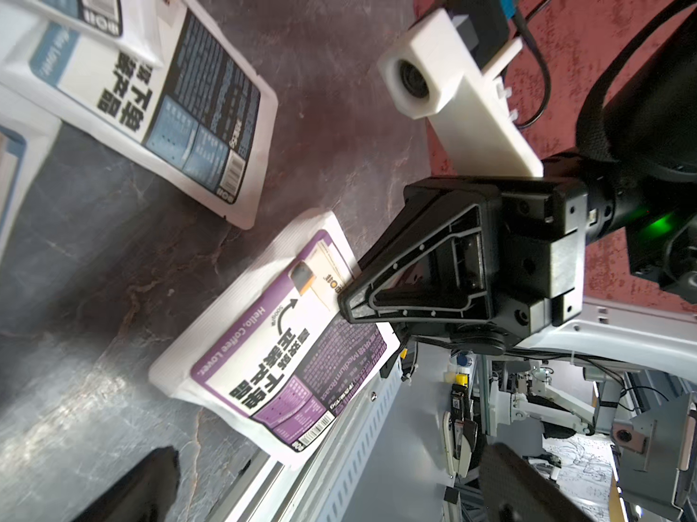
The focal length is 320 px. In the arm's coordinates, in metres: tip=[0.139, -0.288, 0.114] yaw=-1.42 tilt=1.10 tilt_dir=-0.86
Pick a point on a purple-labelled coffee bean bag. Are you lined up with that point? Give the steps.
Purple-labelled coffee bean bag: at (297, 337)
Spot straight below the gripper: (140, 399)
Gap right in the image ≈ 0.036 m
Gap up in the image ≈ 0.027 m
Image right, in the arm's axes = (cos(yaw), sin(yaw)) = (cos(-1.42), sin(-1.42)) = (0.150, -0.989)
Image up, in the arm's axes = (-sin(yaw), cos(yaw)) = (0.989, 0.150)
Move = gap right × image right + gap up × image up = 0.036 × (0.150, -0.989) + 0.027 × (0.989, 0.150) = (0.032, -0.032) m
Goal = tip + move = (0.139, -0.288) + (0.032, -0.032) = (0.171, -0.320) m
Length of the move = √(0.032² + (-0.032)²) = 0.045 m
Lined up (within 0.02 m)? 0.045 ≥ 0.02, so no
